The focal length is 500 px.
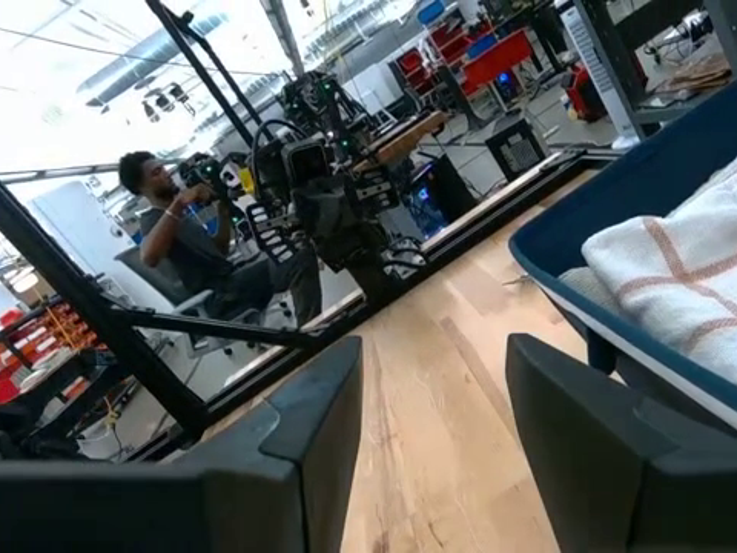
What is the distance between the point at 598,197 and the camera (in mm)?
301

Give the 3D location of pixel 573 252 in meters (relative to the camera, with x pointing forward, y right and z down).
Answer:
(0.301, 0.127, -0.015)

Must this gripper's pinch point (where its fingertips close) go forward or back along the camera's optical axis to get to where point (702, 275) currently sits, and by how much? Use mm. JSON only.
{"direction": "forward", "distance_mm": 117}

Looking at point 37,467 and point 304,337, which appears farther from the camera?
point 304,337

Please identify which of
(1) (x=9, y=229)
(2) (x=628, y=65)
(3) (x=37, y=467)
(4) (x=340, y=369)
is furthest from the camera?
(2) (x=628, y=65)

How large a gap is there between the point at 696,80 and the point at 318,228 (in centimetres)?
169.7

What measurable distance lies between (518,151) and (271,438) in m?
2.935

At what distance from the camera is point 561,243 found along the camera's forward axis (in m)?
0.302

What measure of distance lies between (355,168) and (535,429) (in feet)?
1.844

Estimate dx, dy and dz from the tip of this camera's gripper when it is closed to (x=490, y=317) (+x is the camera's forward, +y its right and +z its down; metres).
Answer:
(0.413, 0.114, 0.024)

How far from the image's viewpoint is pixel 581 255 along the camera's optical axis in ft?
0.985

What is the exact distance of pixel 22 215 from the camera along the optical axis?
623 mm

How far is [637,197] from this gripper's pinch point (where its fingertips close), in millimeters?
250

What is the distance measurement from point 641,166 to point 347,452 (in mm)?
285

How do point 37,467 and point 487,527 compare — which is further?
point 487,527

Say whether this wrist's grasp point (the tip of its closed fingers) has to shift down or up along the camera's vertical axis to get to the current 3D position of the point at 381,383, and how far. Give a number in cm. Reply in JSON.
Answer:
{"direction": "down", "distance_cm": 9.7}

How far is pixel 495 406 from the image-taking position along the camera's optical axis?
1.290ft

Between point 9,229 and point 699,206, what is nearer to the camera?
point 699,206

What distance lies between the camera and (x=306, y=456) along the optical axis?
0.061 metres

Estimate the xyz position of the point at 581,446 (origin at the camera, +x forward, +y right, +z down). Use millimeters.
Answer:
(74, 32, 26)

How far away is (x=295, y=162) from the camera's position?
0.600 meters

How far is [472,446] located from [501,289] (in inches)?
9.28

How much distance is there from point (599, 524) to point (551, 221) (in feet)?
0.846

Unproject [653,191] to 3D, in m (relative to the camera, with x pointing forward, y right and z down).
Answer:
(0.296, 0.174, -0.052)

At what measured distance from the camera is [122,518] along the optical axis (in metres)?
0.036

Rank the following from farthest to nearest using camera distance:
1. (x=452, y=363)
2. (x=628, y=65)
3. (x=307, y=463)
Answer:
1. (x=628, y=65)
2. (x=452, y=363)
3. (x=307, y=463)

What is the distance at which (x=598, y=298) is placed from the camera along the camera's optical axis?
0.255 m
